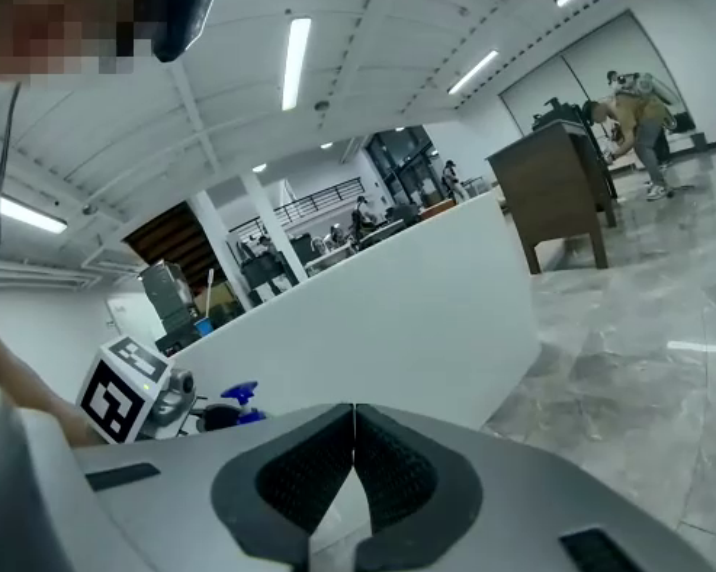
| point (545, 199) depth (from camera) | 931 millimetres |
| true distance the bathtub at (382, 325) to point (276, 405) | 242 millimetres |
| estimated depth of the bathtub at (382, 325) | 417 millimetres |
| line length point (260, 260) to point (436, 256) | 3304 millimetres |
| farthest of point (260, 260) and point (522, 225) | point (260, 260) |
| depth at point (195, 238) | 3603 millimetres |
